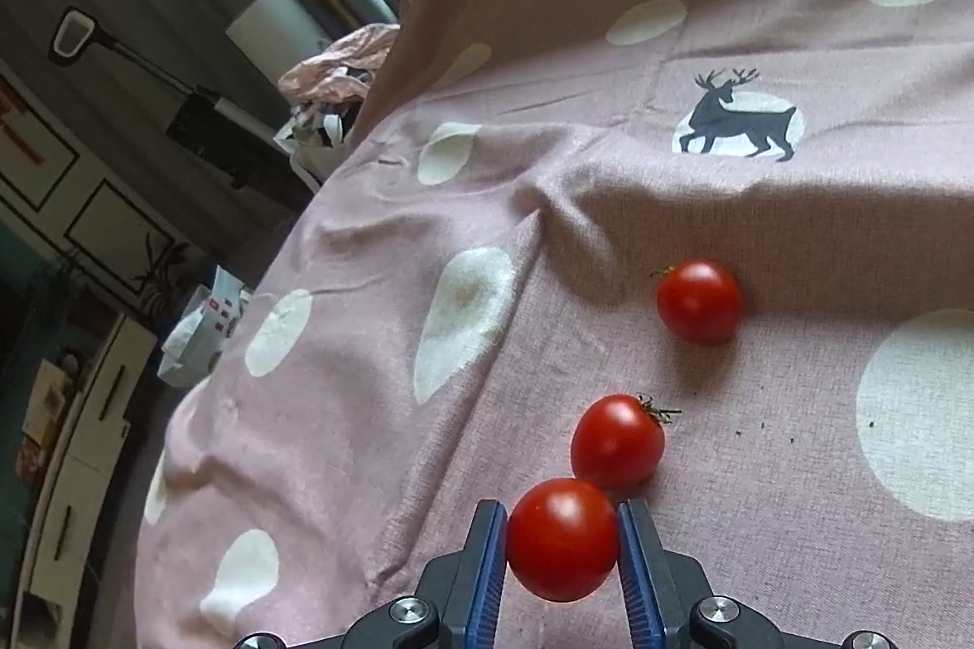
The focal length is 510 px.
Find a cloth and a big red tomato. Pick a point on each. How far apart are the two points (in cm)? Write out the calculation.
Cloth: at (952, 437), depth ≈ 11.6 cm
Big red tomato: at (561, 545), depth ≈ 11.3 cm
Gap in the image plane ≈ 11.6 cm
Depth gap = 11.6 − 11.3 = 0.3 cm
Straight-line distance = √(gap in the image plane² + depth gap²) = √(11.6² + 0.3²) = 11.6 cm
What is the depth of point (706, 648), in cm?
7.4
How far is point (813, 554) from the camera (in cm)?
12.2
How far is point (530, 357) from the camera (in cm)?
18.4
